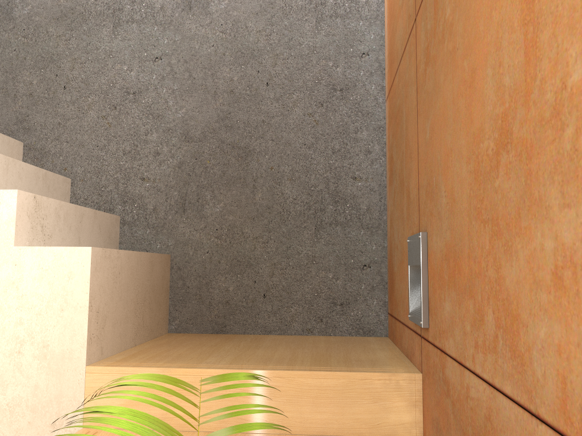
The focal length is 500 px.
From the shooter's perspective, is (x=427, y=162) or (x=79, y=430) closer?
(x=427, y=162)

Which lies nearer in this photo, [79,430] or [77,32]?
[79,430]

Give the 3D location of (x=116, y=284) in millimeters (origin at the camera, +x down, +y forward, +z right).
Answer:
(231, 1740, -603)

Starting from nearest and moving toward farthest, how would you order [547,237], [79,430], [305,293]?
[547,237], [79,430], [305,293]

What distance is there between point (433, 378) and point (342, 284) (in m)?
1.00

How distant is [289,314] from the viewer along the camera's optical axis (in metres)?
2.28

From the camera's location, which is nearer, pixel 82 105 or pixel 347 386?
pixel 347 386

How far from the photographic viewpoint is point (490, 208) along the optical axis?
0.85m

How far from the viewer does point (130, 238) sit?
7.78ft

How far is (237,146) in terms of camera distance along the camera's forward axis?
2383 mm

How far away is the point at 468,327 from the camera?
38.8 inches

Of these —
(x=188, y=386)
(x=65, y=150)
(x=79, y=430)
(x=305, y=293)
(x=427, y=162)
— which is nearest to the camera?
(x=188, y=386)

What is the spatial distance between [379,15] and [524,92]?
6.14ft

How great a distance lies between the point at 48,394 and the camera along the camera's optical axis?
4.98ft

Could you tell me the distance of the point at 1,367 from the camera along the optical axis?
1.54 metres

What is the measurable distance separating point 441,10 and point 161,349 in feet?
4.72

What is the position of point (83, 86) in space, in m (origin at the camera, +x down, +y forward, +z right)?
(-0.65, 2.47, -1.02)

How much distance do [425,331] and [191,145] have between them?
1469 millimetres

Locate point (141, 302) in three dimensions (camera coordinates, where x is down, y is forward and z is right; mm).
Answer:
(334, 1984, -587)

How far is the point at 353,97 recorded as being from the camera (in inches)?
93.2

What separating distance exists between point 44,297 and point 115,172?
0.98 m

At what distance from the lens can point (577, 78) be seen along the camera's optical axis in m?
0.56

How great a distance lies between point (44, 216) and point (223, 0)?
1377mm
